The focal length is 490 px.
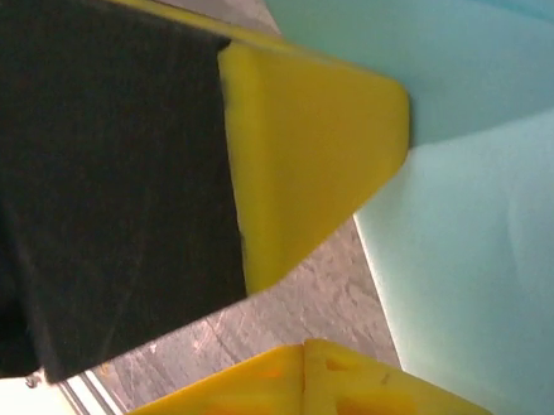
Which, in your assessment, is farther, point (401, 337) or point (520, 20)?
point (401, 337)

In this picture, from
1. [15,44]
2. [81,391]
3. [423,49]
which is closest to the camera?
[15,44]

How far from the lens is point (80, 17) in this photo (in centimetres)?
5.6

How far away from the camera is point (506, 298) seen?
85 millimetres

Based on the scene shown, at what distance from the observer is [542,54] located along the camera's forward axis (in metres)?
0.069

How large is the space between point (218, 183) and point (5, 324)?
0.141ft

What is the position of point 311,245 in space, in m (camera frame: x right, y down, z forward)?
(0.005, 0.006, 0.073)

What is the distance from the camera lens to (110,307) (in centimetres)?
7.0

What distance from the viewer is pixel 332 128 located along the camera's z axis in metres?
0.071

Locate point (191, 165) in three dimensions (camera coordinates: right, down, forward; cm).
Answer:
(-1.1, -0.5, 6.3)

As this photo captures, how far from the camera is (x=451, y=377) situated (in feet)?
0.321

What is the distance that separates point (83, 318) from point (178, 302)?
13 millimetres

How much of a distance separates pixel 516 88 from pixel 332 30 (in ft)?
0.123

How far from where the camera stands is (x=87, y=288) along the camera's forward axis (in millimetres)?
69

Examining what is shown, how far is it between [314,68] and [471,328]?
5.8cm

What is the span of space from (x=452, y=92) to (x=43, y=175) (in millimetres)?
63

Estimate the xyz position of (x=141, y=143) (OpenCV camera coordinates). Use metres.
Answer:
(-0.017, -0.008, 0.061)

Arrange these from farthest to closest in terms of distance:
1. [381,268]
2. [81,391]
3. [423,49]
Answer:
[81,391] → [381,268] → [423,49]

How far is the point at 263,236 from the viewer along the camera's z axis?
6.7cm

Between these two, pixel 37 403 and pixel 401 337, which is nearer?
pixel 401 337

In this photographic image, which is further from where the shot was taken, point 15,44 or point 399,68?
point 399,68

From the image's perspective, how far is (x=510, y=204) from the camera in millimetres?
79
